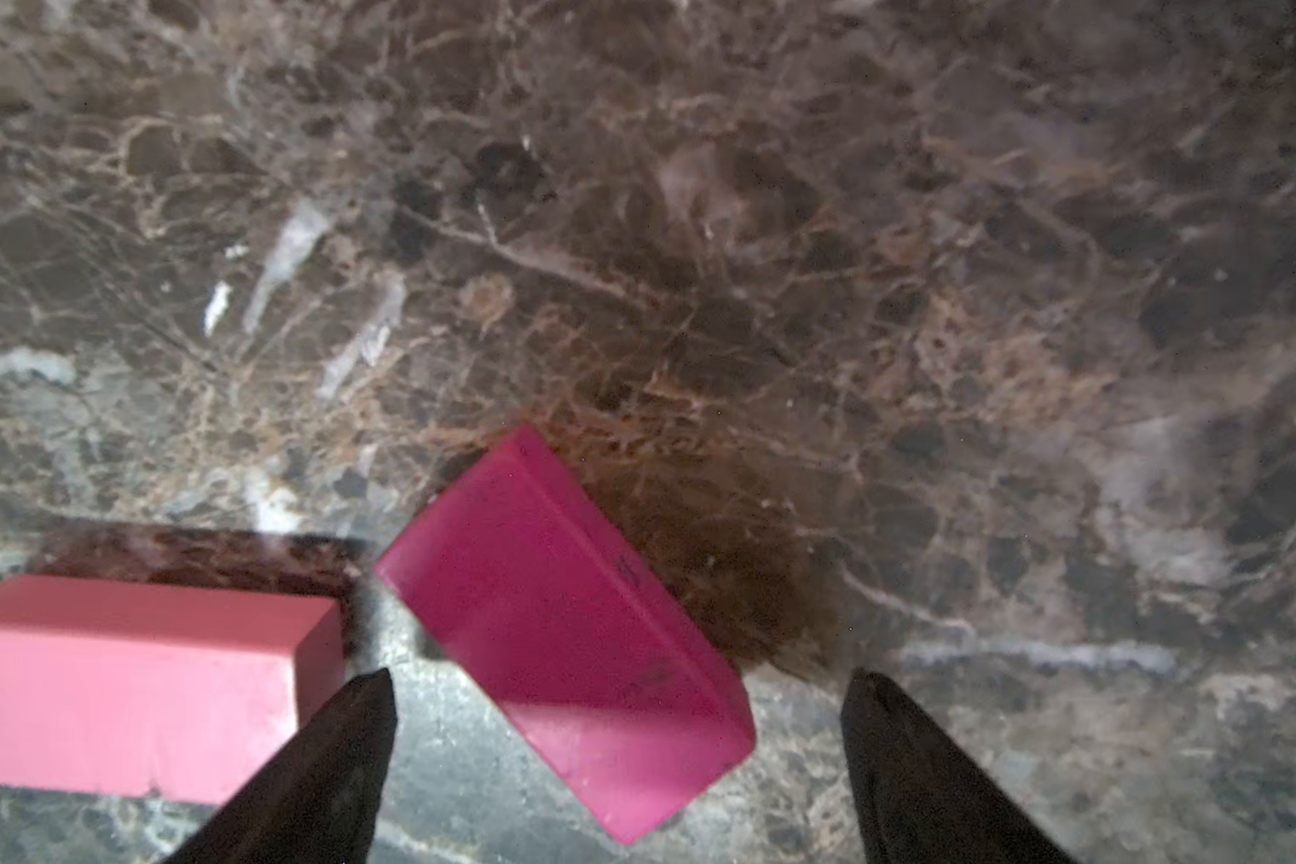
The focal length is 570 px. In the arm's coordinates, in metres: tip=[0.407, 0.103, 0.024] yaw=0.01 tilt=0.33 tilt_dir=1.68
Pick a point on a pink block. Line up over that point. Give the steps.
Pink block: at (527, 585)
Spot straight below the gripper: (616, 701)
Gap right in the picture ~ -0.014 m
Gap up in the picture ~ 0.022 m
Picture right, in the arm's axes = (cos(yaw), sin(yaw)) = (cos(0.01), sin(0.01)) = (1.000, 0.010)
Picture up, in the arm's axes = (-sin(yaw), cos(yaw)) = (-0.010, 1.000)
Move = gap right * picture right + gap up * picture up = -0.014 * (1.000, 0.010) + 0.022 * (-0.010, 1.000) = (-0.014, 0.022) m
Goal = tip + move = (0.407, 0.103) + (-0.014, 0.022) = (0.393, 0.125) m
Distance to move = sqrt((-0.014)**2 + 0.022**2) = 0.026 m
Lined up to begin with (within 0.02 m)? 0.026 >= 0.02, so no
